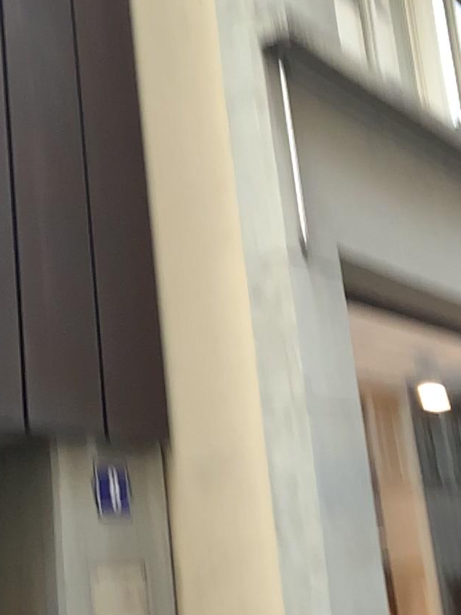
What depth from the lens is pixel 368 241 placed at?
4.58 metres

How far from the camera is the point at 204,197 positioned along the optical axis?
14.0 feet

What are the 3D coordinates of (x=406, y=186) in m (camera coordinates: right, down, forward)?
(0.74, -0.51, 4.89)

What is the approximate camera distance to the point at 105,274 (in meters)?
3.97

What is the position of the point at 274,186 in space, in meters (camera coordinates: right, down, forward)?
(0.16, -0.43, 4.19)

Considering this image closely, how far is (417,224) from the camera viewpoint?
4.90 m

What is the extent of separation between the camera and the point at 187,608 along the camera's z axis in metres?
4.05

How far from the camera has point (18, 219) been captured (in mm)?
3555

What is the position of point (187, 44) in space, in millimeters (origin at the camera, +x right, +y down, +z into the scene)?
(-161, -992, 4394)

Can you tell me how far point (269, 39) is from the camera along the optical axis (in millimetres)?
4356

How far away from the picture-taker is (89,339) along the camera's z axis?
12.5 ft

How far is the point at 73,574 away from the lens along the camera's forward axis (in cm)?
355
